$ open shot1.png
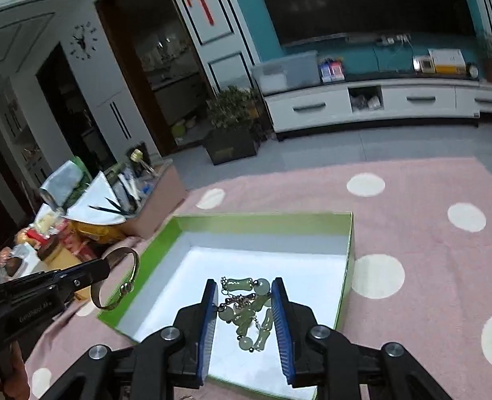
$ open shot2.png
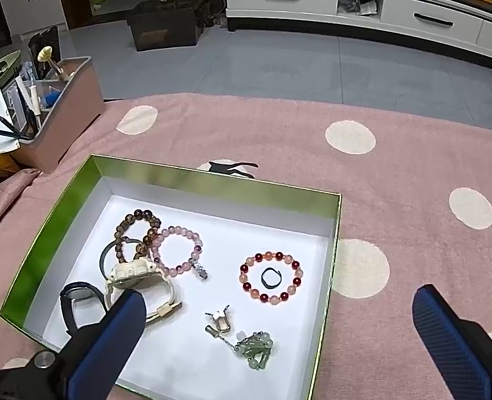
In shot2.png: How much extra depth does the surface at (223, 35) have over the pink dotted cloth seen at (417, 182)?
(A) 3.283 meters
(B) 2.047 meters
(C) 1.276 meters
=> C
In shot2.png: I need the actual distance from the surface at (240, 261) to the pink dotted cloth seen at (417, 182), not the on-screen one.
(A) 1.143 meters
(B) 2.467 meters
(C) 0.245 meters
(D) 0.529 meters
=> C
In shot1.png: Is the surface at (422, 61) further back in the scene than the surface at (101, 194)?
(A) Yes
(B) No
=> A
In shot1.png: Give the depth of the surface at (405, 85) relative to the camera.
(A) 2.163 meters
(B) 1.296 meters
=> B
